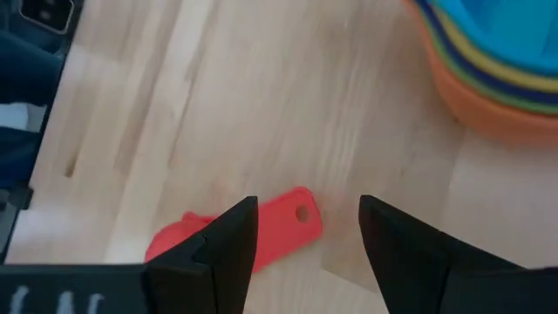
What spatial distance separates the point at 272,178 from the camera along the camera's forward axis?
18.1 cm

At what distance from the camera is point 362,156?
15.6 centimetres

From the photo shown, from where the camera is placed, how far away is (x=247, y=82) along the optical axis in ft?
0.663

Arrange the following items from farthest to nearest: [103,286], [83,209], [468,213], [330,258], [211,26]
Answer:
[83,209], [211,26], [330,258], [468,213], [103,286]

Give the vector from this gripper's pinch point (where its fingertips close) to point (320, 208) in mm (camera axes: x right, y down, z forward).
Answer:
(13, 10, 54)

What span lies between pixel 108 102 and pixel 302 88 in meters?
0.215

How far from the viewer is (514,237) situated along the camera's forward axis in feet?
0.393

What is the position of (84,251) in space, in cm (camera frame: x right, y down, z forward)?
(-18.8, 8.9, 26.7)

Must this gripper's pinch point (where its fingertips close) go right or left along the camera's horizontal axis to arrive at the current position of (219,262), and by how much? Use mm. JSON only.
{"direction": "left", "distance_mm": 24}

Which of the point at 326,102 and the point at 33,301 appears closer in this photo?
the point at 33,301

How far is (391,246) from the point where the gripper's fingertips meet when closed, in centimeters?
3.7

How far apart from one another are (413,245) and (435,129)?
91mm

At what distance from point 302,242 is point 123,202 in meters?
0.178

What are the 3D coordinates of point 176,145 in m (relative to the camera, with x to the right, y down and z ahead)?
(-0.084, -0.011, 0.227)

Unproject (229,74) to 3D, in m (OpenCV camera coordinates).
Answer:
(-0.038, -0.063, 0.211)

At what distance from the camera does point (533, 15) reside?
127 millimetres

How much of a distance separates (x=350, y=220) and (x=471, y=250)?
9.2cm

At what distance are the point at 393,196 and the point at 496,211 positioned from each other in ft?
0.142

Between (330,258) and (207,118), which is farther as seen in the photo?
(207,118)

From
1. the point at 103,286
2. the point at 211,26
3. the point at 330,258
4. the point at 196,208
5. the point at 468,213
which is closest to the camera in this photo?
the point at 103,286

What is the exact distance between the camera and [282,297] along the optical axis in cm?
16.6

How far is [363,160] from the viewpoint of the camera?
0.155m

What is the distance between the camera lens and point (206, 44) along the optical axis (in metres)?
0.228

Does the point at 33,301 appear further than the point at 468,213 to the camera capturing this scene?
No

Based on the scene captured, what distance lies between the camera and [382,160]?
0.494ft

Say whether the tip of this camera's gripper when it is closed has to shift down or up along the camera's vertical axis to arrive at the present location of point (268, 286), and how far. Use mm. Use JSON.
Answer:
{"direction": "down", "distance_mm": 59}

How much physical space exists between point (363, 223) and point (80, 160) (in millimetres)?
307
